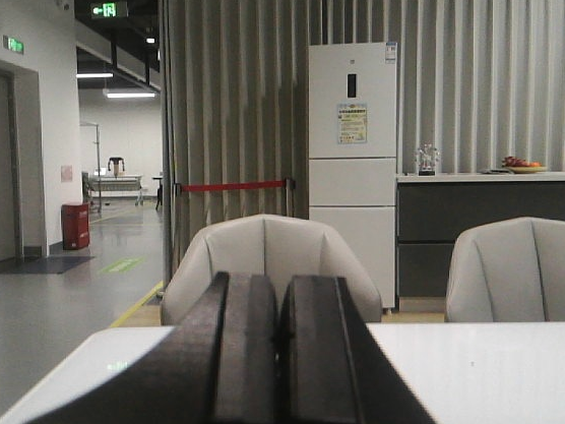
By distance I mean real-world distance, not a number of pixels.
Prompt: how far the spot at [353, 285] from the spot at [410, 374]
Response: Estimated: 40.9 cm.

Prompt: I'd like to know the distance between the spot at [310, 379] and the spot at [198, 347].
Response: About 1.9 cm apart.

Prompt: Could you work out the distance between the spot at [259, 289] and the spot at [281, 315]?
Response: About 0.7 cm apart.

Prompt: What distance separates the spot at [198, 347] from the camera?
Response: Maybe 8.4 cm.

